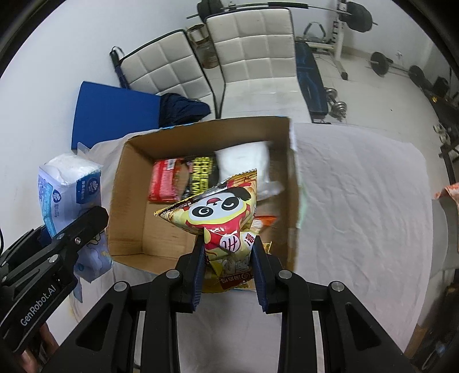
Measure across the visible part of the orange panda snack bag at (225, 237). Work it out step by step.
Actual size ≈ 6.9 cm
Opposite edges: (204, 191), (246, 282)
Size in the image = sqrt((246 - 204)^2 + (282 - 191)^2) = 100 px
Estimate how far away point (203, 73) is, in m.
0.714
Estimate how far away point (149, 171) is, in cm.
39.5
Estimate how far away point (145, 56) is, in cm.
56.7
